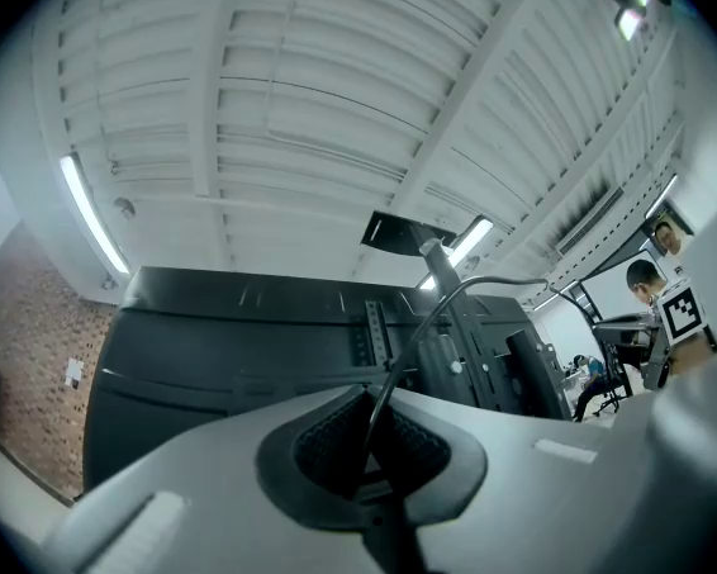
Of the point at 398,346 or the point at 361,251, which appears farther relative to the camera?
the point at 361,251

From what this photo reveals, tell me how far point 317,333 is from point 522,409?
0.368 metres

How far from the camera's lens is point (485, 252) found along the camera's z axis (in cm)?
230.2

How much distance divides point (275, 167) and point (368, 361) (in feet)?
4.847

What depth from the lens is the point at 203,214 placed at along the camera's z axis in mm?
1174

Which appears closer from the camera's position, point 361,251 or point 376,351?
point 376,351

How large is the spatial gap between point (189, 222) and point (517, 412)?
202.5 cm

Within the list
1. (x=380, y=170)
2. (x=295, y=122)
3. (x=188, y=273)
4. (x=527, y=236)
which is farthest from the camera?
(x=527, y=236)

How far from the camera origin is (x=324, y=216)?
1601mm

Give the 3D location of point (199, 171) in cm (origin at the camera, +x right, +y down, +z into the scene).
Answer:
(-103.3, -75.6, 91.9)

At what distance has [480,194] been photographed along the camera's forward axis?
61.56 inches

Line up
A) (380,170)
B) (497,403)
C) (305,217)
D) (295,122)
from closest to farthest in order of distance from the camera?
1. (497,403)
2. (295,122)
3. (380,170)
4. (305,217)

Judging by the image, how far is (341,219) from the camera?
1656mm

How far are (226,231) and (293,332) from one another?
177.8 centimetres

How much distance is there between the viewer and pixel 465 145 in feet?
3.856

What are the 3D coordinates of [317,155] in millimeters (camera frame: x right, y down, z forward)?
(-291, -931, 1179)

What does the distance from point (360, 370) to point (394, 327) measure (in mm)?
155

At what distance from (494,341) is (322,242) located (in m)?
1.708

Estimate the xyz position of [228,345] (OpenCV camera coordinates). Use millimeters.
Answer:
(-191, 85, 242)

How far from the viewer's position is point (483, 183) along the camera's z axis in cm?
145.9

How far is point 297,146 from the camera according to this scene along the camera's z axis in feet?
3.618

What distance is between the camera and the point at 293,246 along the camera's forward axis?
183.7 centimetres

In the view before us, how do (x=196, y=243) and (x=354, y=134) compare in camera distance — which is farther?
(x=196, y=243)
